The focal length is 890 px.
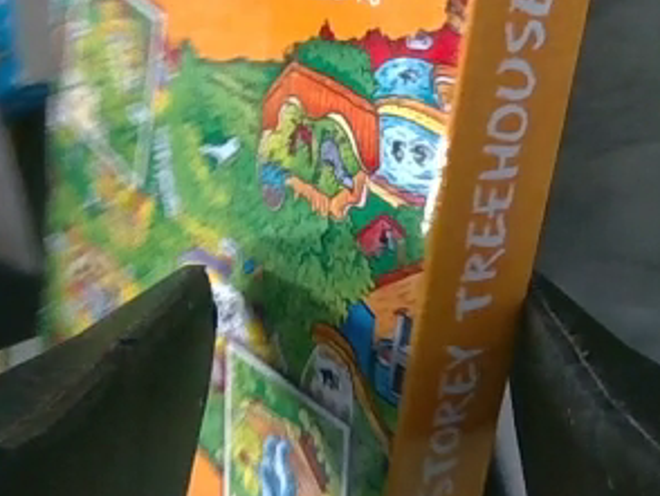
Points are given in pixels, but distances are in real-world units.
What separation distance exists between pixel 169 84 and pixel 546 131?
81 millimetres

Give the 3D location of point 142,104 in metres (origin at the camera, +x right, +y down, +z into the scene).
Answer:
(-0.037, -0.029, 0.177)

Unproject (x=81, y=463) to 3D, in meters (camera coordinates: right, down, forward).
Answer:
(-0.025, 0.022, 0.093)

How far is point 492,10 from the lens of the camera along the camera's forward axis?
0.103 m

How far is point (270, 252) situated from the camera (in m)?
0.144

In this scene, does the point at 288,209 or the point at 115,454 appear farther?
the point at 288,209

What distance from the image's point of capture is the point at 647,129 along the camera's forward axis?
0.480ft

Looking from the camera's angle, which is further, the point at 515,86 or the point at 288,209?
the point at 288,209

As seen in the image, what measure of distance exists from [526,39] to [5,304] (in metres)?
0.213

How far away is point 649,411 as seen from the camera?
0.085 m

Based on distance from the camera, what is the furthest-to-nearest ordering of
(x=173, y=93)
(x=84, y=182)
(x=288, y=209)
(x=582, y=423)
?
(x=84, y=182) → (x=173, y=93) → (x=288, y=209) → (x=582, y=423)

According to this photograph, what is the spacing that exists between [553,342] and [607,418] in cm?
2.6

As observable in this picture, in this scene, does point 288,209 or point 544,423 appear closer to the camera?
point 544,423

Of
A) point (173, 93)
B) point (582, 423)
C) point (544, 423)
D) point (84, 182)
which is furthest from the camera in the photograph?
point (84, 182)

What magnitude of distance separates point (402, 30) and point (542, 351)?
1.78 inches

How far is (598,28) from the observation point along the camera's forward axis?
151 millimetres

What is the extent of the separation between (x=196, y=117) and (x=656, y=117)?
80 millimetres

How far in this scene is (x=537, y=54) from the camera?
10.8 centimetres

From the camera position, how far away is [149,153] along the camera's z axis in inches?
6.97

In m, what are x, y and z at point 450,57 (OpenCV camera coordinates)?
(0.015, -0.023, 0.105)

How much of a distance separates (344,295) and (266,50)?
4.1 centimetres

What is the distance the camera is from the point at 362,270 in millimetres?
125

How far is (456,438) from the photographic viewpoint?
0.127 m
